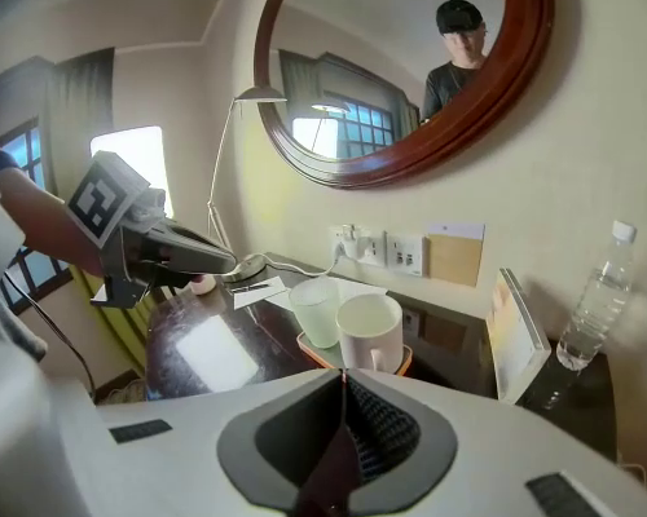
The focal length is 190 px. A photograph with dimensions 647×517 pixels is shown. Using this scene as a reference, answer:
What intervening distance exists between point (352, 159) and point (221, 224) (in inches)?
21.54

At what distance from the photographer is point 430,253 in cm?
34.6

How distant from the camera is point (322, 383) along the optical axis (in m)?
0.088

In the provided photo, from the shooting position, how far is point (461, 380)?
0.660ft

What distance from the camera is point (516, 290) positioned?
182 millimetres

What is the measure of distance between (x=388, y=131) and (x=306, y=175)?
0.259 m

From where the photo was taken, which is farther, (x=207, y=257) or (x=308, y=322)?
(x=308, y=322)

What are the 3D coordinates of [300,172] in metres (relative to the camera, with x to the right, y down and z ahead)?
(-0.066, -0.241, 0.526)

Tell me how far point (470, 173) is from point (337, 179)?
278 mm

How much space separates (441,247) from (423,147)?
18.1 centimetres

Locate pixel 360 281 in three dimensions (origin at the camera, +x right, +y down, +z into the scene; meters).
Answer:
(0.101, 0.062, 0.523)

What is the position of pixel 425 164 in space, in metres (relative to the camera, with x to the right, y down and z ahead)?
(0.163, -0.157, 0.278)

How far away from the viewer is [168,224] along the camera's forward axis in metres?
0.217

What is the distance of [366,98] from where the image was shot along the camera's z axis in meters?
0.321

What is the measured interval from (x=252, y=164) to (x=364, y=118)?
60.8 cm

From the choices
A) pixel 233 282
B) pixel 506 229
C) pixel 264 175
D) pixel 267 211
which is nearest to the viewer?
pixel 506 229

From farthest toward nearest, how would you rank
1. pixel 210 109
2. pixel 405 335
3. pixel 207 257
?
1. pixel 210 109
2. pixel 405 335
3. pixel 207 257

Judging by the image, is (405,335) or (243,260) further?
(243,260)

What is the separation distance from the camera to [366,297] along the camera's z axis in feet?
0.835

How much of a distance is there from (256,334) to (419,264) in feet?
1.222

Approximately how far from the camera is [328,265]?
2.019 ft

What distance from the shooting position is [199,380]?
293 millimetres

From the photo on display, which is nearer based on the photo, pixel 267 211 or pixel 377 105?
pixel 377 105
